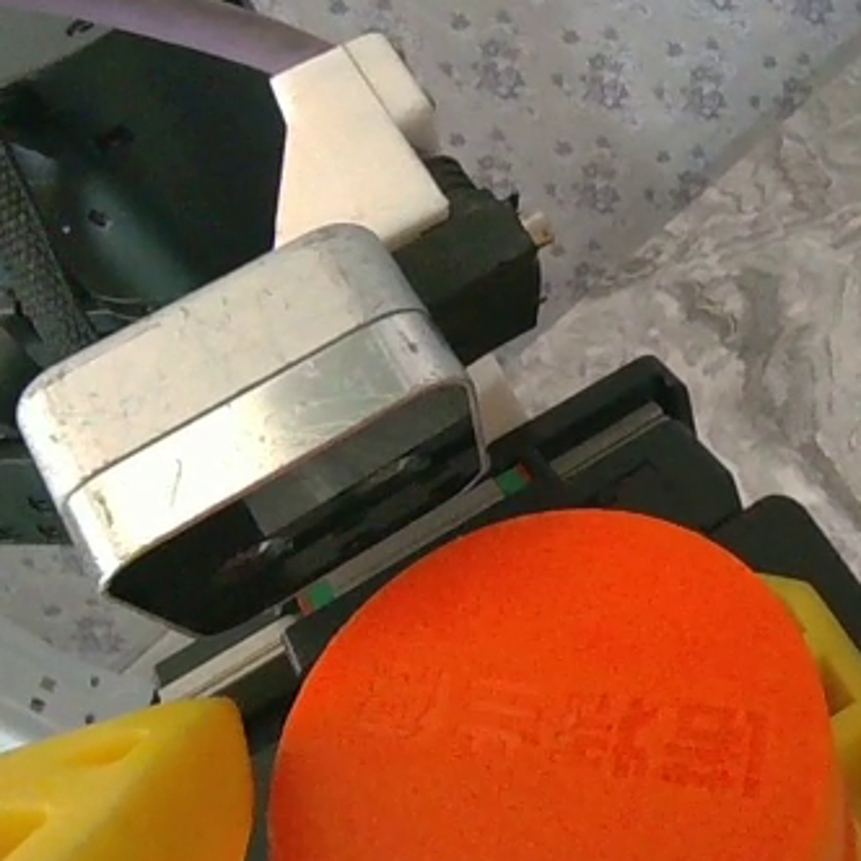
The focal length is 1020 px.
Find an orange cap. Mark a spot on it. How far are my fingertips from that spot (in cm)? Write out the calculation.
Where the fingertips would meet: at (590, 740), depth ≈ 9.3 cm
Orange cap: at (556, 758), depth ≈ 8.1 cm
Forward = object depth - fingertip depth = 8.1 - 9.3 = -1.2 cm
Right of the fingertips ≈ -0.3 cm
Down from the fingertips ≈ -0.3 cm
Total distance = sqrt(forward^2 + right^2 + down^2) = sqrt((-1.2)^2 + (-0.3)^2 + (-0.3)^2) = 1.3 cm
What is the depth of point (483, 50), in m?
0.76
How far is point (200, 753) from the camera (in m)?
0.08
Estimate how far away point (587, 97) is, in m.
0.80
